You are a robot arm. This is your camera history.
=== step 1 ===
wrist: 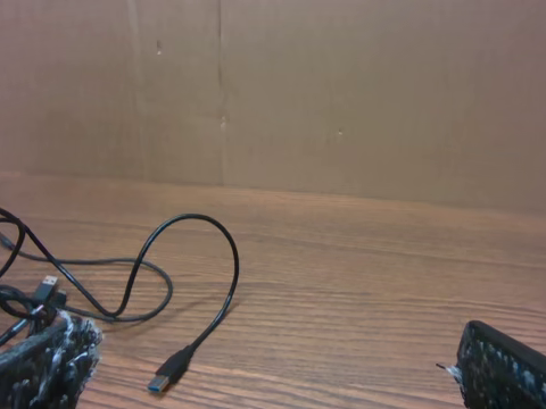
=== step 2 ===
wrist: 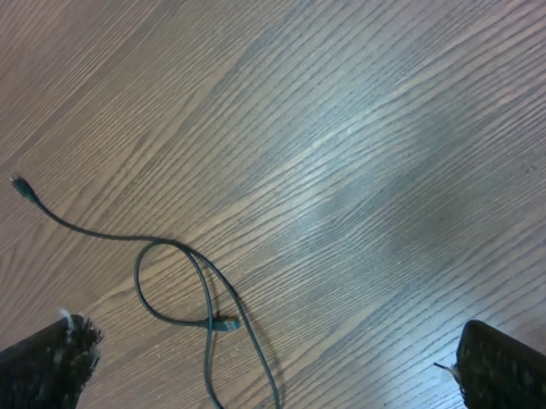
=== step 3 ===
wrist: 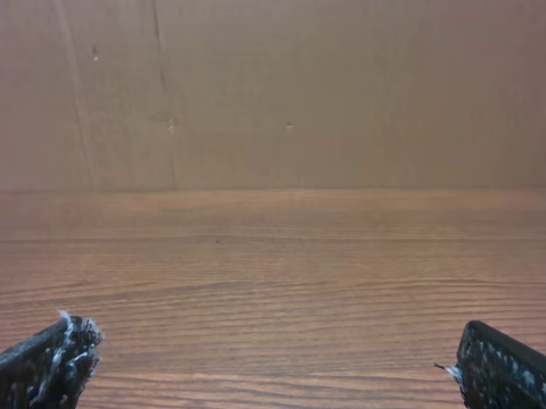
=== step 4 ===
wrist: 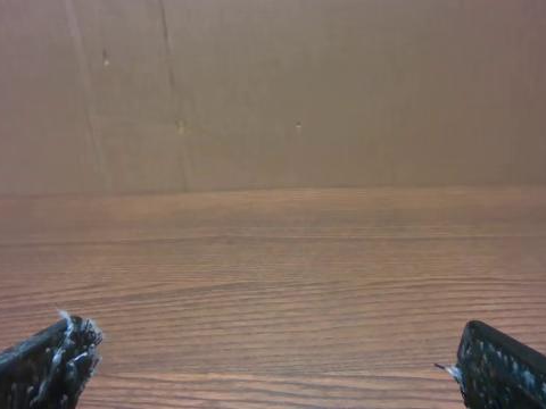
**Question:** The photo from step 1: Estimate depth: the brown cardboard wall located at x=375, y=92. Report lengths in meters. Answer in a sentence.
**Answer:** It's 0.56 metres away.

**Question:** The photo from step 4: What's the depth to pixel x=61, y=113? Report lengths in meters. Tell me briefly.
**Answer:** Approximately 0.60 metres.

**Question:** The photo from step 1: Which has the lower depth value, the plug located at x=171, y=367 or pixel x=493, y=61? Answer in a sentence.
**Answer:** The closer one is the plug located at x=171, y=367.

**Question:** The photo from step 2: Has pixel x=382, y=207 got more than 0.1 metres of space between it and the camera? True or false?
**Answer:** True

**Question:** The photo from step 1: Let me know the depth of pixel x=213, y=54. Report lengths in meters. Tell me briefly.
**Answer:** 0.57 metres, roughly.

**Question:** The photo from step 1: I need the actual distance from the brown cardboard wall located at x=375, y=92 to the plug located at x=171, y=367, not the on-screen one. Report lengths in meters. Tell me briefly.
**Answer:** 0.46 metres or so.

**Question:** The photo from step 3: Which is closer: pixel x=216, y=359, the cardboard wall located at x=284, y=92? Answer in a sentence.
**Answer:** Pixel x=216, y=359 is the nearer one.

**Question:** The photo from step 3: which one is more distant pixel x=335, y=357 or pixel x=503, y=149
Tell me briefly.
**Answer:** Pixel x=503, y=149.

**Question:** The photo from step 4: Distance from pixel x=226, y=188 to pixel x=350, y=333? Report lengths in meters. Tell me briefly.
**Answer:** About 0.37 metres.

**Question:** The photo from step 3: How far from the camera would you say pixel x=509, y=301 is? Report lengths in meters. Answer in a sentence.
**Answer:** It's about 0.37 metres away.

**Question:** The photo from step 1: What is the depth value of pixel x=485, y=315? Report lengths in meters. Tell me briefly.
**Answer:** About 0.37 metres.

